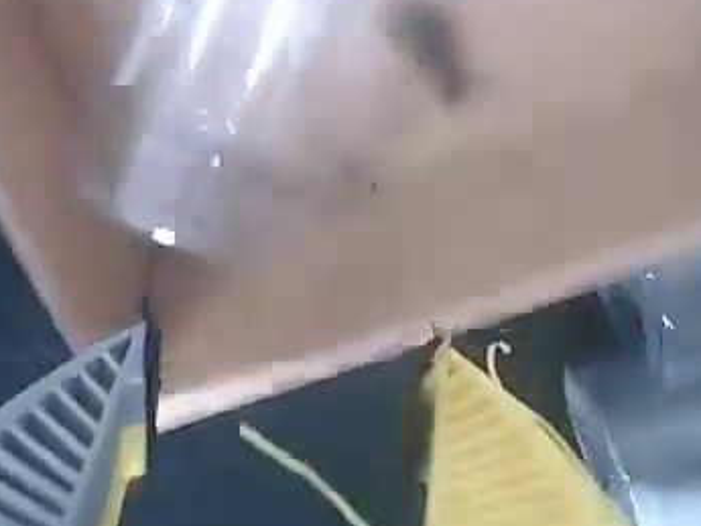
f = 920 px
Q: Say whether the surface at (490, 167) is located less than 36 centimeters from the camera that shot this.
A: Yes
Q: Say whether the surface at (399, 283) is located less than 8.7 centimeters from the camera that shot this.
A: No
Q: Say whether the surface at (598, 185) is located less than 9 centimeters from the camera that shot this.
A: No
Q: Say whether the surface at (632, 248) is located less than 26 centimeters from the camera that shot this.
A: Yes
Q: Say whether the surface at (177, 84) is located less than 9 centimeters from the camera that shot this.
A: No
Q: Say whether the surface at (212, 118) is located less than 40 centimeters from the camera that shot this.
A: Yes
